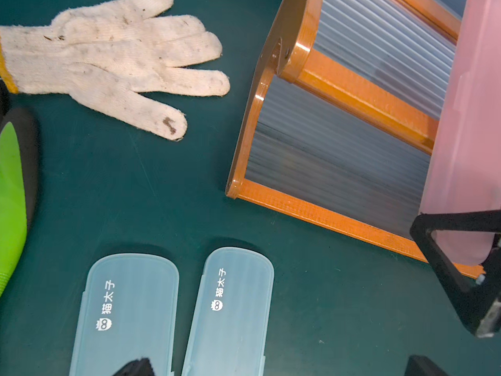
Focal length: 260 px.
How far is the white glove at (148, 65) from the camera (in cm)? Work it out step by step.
Real size ≈ 19.0 cm
Endpoints: (38, 93), (221, 48)
Size in pixels = √((221 − 38)² + (93 − 48)²) = 188 px
Distance from the camera = focal length × real size ÷ size in pixels = 260 × 19.0 ÷ 188 = 26.3 cm
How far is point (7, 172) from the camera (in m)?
0.21
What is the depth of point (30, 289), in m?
0.22
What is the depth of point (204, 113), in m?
0.30
